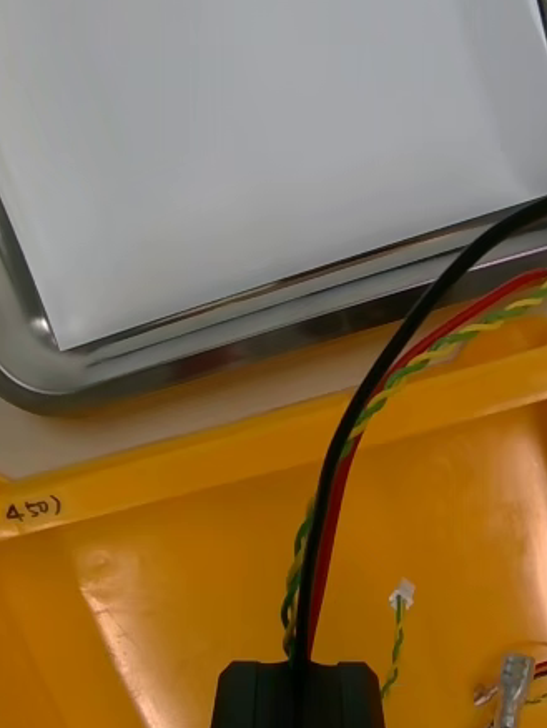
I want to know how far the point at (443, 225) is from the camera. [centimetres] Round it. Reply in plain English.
Relative to the camera, the point at (443, 225) sits at a depth of 24 centimetres.

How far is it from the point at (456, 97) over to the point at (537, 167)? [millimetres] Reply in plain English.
Straight-line distance, the point at (456, 97) to the point at (537, 167): 39 millimetres.

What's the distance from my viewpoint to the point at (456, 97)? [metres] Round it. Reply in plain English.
Relative to the camera, the point at (456, 97) sits at a depth of 0.23 metres.

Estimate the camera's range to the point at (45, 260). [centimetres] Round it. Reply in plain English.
From the viewpoint of this photo, the point at (45, 260) is 27 centimetres away.

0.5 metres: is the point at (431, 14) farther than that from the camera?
No.

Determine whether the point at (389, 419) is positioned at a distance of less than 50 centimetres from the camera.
Yes.

